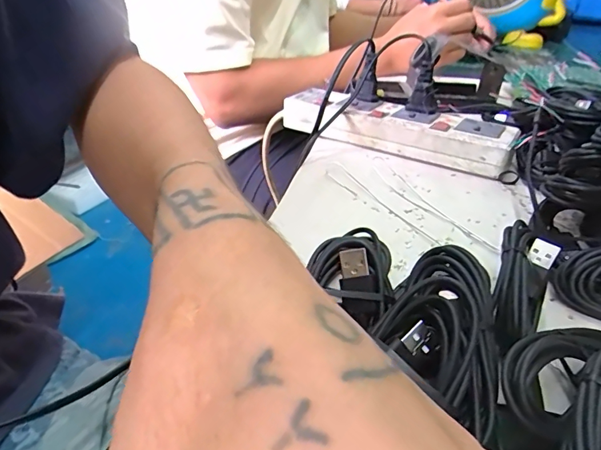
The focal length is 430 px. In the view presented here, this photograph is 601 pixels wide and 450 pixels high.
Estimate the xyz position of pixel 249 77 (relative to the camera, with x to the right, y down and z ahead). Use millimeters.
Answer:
(-68, -199, 584)

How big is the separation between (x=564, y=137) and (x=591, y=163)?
114 mm

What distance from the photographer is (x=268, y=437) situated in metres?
0.082

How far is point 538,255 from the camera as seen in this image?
21.3cm

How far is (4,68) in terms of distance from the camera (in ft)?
0.710

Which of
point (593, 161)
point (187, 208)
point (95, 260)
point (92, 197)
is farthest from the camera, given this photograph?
point (95, 260)

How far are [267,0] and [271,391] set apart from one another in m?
0.655

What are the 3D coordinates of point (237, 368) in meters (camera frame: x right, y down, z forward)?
(-0.013, 0.029, 0.088)

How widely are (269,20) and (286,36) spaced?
0.042 m

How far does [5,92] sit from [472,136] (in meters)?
0.320

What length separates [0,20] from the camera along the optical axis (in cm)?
20.6

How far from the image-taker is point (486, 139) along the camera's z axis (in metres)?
0.350

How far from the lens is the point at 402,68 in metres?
0.595

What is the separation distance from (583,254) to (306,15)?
2.327ft

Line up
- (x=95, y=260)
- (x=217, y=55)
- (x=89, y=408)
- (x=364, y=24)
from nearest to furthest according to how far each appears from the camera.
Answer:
(x=89, y=408), (x=217, y=55), (x=364, y=24), (x=95, y=260)

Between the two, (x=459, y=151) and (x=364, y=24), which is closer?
(x=459, y=151)

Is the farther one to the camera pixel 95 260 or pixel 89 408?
pixel 95 260

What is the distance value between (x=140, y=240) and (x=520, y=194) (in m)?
1.374

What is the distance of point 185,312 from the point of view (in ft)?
0.316

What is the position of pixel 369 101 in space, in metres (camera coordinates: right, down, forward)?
(0.067, -0.119, 0.414)

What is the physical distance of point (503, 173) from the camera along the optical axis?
34.5 cm

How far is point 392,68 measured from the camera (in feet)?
2.029

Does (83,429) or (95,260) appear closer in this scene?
(83,429)
